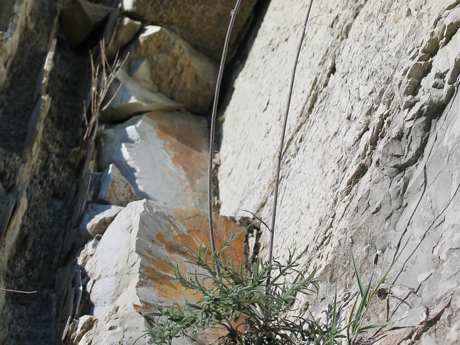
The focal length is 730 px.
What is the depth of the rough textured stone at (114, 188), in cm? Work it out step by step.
Opposite edges: (113, 164), (113, 205)
Physical size ≈ 24.5 cm
Size in pixels = 205 - 164 = 41 px
Depth = focal length × physical size / size in pixels = 730 × 24.5 / 41 = 436.2 cm
